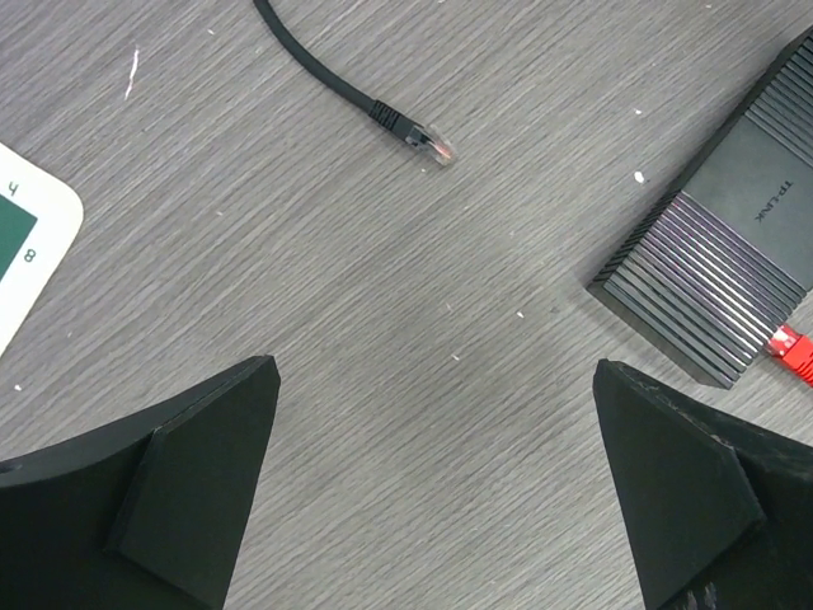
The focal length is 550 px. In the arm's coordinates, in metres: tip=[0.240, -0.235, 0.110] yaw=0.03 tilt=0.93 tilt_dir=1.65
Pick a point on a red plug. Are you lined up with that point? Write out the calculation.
Red plug: at (799, 353)
Spot straight below the gripper: (449, 359)
Error right in the image ≈ 0.144 m
Error up in the image ≈ 0.003 m
Image right, in the arm's axes = (cos(yaw), sin(yaw)) = (cos(0.03), sin(0.03)) = (1.000, 0.030)
Image up, in the arm's axes = (-sin(yaw), cos(yaw)) = (-0.030, 1.000)
Move = error right × image right + error up × image up = 0.144 × (1.000, 0.030) + 0.003 × (-0.030, 1.000) = (0.144, 0.007) m
Goal = tip + move = (0.240, -0.235) + (0.144, 0.007) = (0.384, -0.228) m
Length of the move = √(0.144² + 0.007²) = 0.144 m
Lined up (within 0.02 m)? 0.144 ≥ 0.02, so no
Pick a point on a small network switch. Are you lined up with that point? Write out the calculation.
Small network switch: at (776, 216)
Spot straight below the gripper: (449, 359)
Error right in the image ≈ 0.131 m
Error up in the image ≈ 0.057 m
Image right, in the arm's axes = (cos(yaw), sin(yaw)) = (cos(0.03), sin(0.03)) = (1.000, 0.030)
Image up, in the arm's axes = (-sin(yaw), cos(yaw)) = (-0.030, 1.000)
Move = error right × image right + error up × image up = 0.131 × (1.000, 0.030) + 0.057 × (-0.030, 1.000) = (0.129, 0.061) m
Goal = tip + move = (0.240, -0.235) + (0.129, 0.061) = (0.369, -0.174) m
Length of the move = √(0.129² + 0.061²) = 0.143 m
Lined up (within 0.02 m)? 0.143 ≥ 0.02, so no
